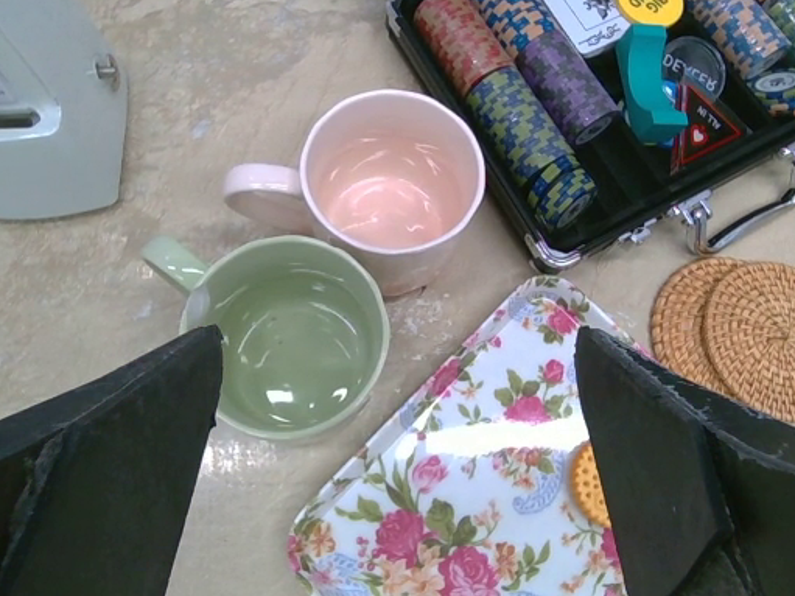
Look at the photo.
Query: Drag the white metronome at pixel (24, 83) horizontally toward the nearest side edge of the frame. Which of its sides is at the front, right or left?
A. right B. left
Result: B
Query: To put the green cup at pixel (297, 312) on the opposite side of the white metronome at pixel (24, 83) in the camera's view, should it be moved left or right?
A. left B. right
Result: A
